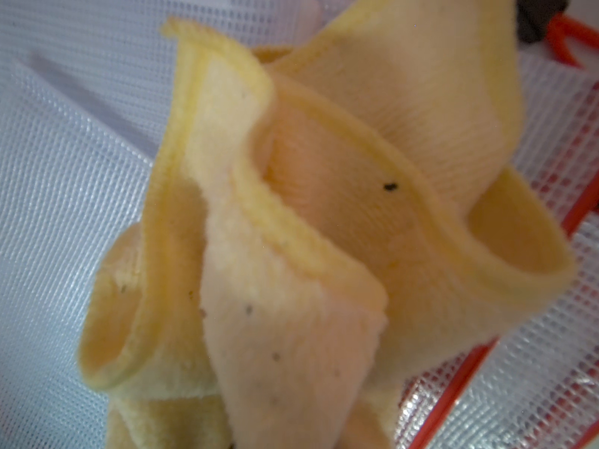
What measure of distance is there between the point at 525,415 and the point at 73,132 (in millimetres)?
215

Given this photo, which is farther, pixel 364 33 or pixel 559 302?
pixel 559 302

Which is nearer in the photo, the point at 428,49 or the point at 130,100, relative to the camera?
the point at 428,49

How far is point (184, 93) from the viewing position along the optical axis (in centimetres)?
6.7

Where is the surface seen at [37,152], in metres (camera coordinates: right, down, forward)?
(-0.121, -0.031, 0.110)

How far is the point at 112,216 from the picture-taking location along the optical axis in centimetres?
10.9

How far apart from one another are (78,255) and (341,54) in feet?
0.456

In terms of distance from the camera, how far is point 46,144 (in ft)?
0.357

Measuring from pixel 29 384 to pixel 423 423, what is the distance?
207 mm

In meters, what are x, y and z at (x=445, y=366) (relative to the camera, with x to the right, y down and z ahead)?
(0.058, 0.053, 0.102)

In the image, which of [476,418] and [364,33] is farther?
[476,418]

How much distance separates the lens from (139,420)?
2.85 inches

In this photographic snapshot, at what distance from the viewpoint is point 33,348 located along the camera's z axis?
13.1 centimetres

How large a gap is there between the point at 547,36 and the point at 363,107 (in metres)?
0.064

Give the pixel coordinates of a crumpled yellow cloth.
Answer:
[289,233]

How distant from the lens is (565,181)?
0.279 ft

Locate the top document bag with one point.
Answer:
(47, 187)

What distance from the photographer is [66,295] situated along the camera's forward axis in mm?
121

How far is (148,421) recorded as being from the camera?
0.073m
